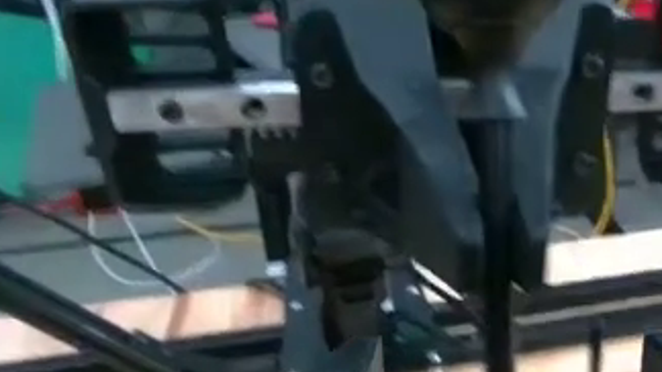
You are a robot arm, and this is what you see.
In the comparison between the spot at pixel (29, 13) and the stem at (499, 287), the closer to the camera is the stem at (499, 287).
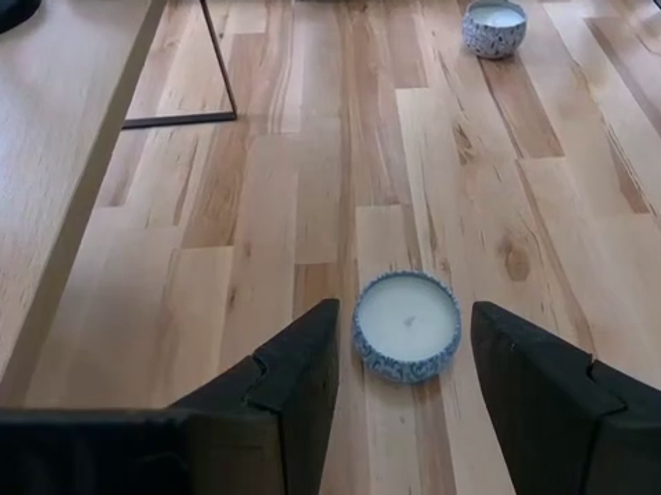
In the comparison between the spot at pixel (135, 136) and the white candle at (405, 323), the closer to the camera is the white candle at (405, 323).
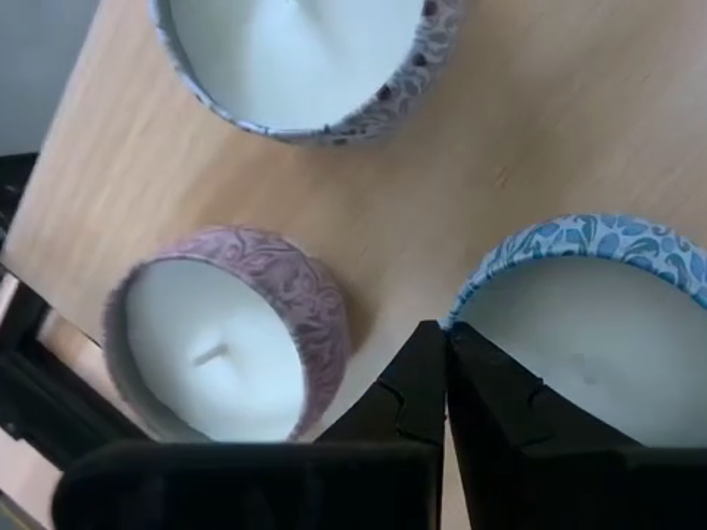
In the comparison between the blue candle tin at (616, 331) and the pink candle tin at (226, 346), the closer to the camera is the blue candle tin.
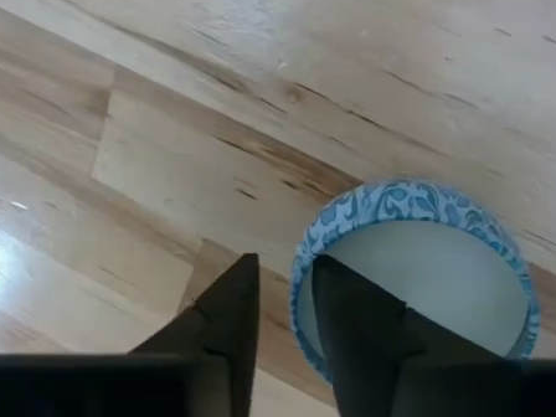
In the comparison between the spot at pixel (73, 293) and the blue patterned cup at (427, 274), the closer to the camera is the blue patterned cup at (427, 274).
